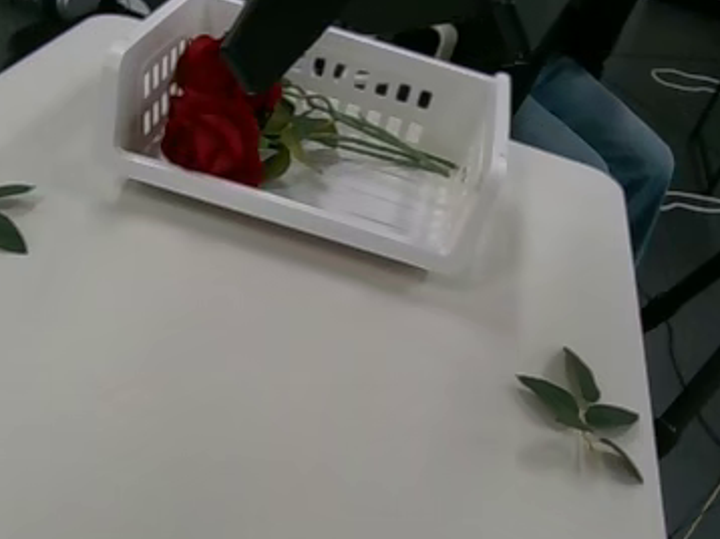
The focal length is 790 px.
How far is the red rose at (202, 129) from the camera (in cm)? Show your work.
Actual span ≈ 8.7 cm
Endpoints: (167, 120), (258, 143)
Span in the image = √((258 − 167)² + (143 − 120)²) = 94 px
Depth = focal length × actual span ÷ span in the image = 790 × 8.7 ÷ 94 = 73.1 cm
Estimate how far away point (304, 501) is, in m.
0.53
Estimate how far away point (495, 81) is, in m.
0.85
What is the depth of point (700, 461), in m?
1.85
